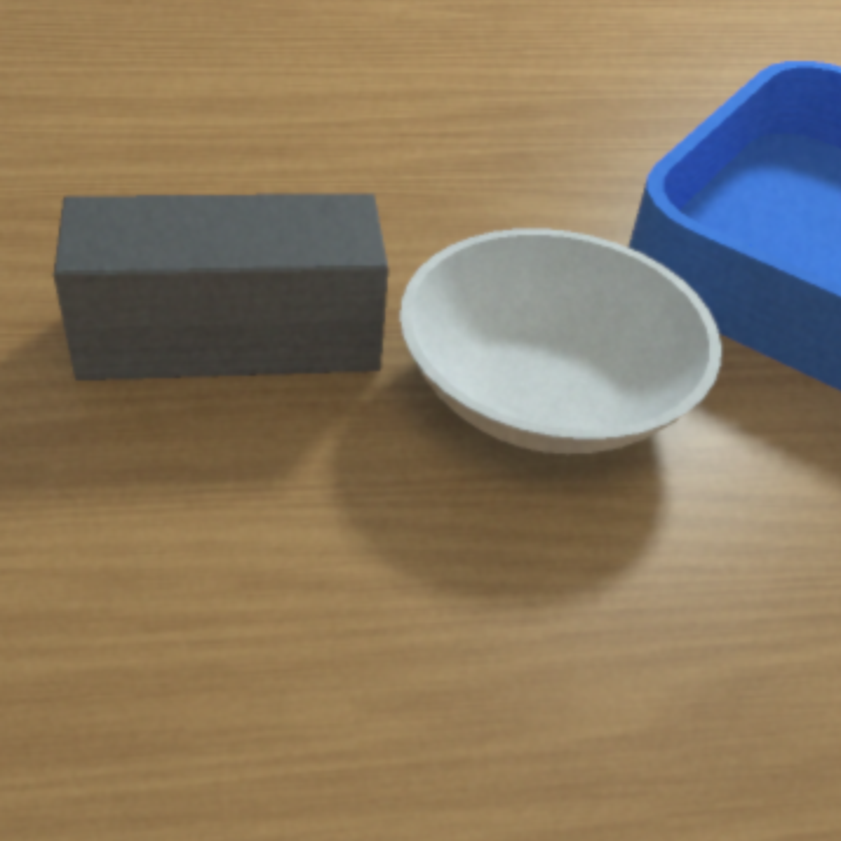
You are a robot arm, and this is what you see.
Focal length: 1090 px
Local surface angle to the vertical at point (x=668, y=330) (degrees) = 33
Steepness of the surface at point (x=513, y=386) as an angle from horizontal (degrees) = 0
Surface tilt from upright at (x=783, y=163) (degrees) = 90
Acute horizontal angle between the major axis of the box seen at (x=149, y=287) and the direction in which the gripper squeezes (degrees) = 6
